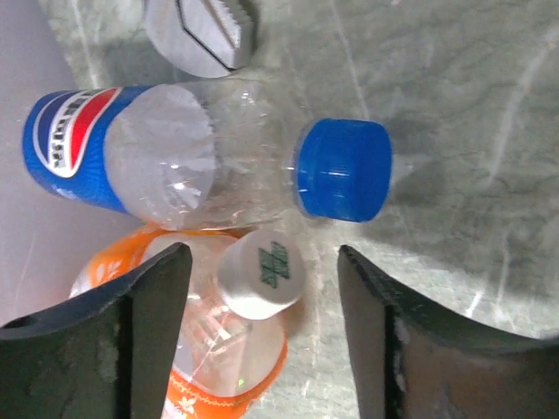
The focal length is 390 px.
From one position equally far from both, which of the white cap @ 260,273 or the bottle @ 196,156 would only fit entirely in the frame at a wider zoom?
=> the bottle
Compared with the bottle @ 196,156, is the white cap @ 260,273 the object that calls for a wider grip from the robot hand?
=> no
